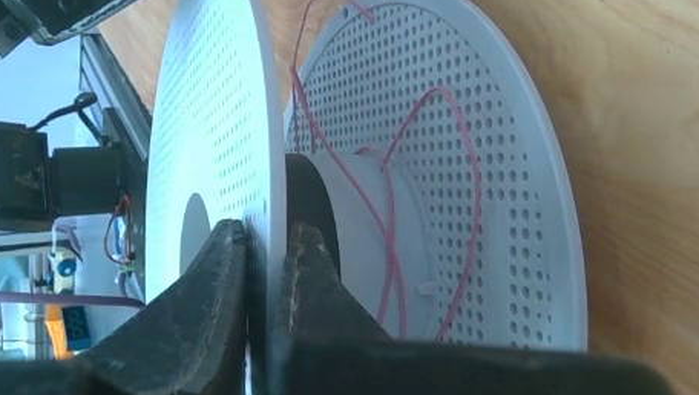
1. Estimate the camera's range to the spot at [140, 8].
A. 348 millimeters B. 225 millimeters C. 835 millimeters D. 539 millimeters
D
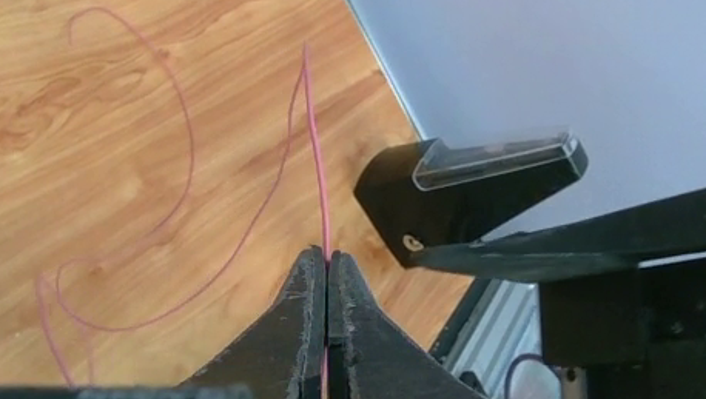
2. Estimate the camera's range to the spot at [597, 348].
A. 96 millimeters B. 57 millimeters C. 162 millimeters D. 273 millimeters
D
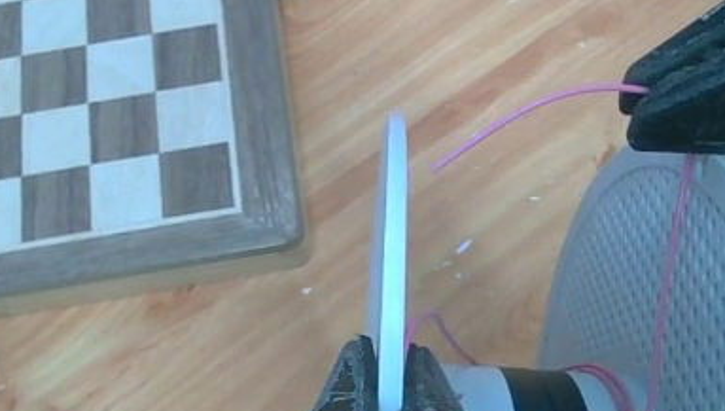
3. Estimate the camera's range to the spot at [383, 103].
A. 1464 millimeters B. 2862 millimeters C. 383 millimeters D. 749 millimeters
C
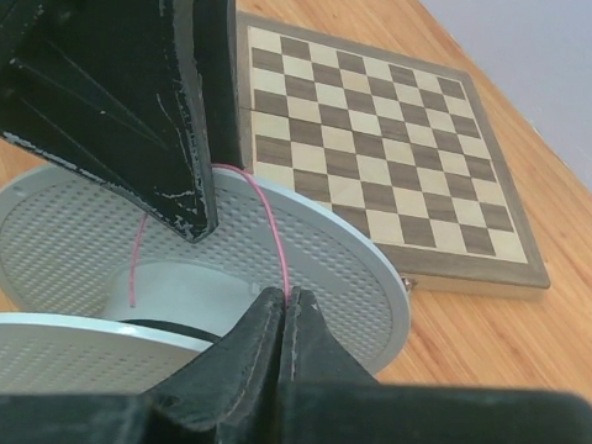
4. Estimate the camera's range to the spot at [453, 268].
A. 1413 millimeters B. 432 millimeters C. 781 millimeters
B
